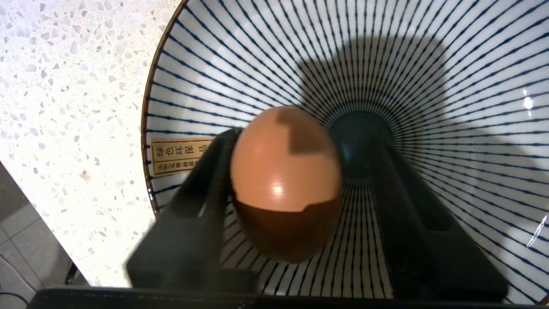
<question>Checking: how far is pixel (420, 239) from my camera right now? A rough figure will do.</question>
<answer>7 cm</answer>
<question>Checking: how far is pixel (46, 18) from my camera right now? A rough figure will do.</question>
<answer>13 cm</answer>
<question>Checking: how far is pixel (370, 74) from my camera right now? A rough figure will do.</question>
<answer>12 cm</answer>
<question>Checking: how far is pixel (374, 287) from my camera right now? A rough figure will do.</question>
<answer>13 cm</answer>
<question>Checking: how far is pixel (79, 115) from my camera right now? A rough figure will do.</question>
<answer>13 cm</answer>
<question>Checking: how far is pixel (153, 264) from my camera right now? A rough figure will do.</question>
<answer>6 cm</answer>
